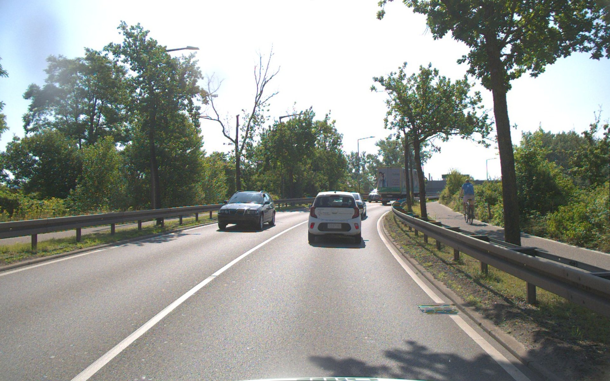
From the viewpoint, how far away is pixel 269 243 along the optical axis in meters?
14.7

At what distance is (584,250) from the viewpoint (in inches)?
454

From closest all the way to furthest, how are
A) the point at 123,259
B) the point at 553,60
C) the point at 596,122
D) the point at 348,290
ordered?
the point at 348,290
the point at 553,60
the point at 123,259
the point at 596,122

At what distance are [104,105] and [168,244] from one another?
35699mm

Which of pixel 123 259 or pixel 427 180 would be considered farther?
pixel 427 180

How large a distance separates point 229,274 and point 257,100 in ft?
82.1

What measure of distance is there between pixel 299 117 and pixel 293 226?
23.3m

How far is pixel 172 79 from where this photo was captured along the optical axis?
2029cm

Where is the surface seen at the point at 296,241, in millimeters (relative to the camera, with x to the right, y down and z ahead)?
(-398, 1550, 15468)

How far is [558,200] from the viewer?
54.3 ft

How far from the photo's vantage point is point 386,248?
44.4 feet

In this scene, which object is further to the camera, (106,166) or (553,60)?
(106,166)

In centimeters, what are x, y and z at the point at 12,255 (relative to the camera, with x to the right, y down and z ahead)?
(-627, 137, 1081)

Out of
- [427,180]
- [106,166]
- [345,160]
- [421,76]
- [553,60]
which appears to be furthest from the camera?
[345,160]

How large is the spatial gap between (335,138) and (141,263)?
2292 inches

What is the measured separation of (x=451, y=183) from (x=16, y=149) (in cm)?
3131

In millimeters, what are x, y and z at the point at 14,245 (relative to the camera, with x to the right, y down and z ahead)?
(-7258, 1356, 12595)

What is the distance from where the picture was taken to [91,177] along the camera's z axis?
3072cm

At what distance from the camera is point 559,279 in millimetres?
5109

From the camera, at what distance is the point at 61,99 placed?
43125mm

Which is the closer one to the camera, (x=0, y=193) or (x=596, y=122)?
(x=596, y=122)

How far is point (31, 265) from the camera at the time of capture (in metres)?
9.98

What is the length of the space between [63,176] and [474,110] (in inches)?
1173
